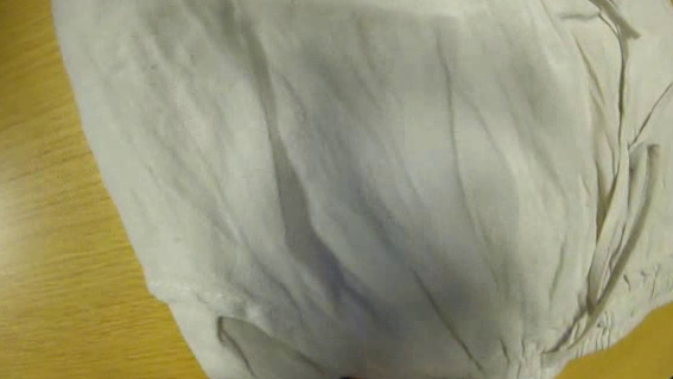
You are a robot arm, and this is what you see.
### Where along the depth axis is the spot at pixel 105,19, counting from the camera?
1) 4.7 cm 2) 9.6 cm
2

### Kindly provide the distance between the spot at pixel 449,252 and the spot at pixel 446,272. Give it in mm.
8 mm.

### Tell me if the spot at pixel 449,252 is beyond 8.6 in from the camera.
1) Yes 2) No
2

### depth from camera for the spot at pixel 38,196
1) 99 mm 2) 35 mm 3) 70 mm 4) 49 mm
1

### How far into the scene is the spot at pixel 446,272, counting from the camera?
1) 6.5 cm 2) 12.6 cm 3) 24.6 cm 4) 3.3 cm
2

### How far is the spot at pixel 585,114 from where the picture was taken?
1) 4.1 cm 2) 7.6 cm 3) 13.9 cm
3

